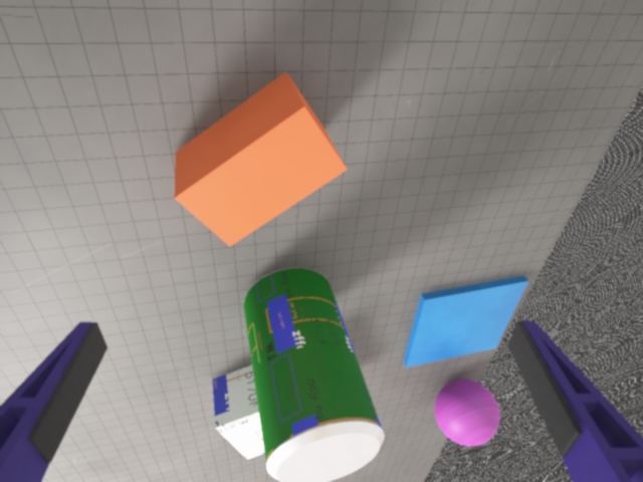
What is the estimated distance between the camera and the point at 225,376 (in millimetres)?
361

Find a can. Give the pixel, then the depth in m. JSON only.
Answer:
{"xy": [307, 380], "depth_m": 0.229}

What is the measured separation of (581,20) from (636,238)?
2.049 meters

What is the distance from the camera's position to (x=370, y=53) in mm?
216

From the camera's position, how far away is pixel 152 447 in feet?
1.347

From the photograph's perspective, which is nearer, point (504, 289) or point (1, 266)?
point (1, 266)

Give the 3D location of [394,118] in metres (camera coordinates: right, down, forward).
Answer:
(0.042, -0.070, 0.243)

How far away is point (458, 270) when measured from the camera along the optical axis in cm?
35.0

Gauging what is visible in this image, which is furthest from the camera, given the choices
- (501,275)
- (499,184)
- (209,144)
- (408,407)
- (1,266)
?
(408,407)

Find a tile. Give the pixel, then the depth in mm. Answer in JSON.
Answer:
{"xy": [462, 319], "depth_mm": 386}

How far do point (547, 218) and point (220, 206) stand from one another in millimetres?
262

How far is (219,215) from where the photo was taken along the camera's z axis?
0.204 m

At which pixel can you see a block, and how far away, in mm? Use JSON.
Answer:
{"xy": [255, 162], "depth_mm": 191}

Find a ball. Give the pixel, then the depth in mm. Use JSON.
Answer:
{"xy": [467, 413], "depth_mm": 428}

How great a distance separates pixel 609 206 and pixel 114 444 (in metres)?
1.868

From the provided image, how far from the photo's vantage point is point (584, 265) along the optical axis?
74.67 inches

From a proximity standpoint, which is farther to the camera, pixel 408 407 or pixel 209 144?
pixel 408 407

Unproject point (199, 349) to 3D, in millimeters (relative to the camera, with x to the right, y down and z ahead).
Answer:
(-96, 86, 334)

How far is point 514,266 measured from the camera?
0.365 metres

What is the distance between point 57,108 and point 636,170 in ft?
6.212

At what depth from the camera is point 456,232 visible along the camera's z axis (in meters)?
0.319
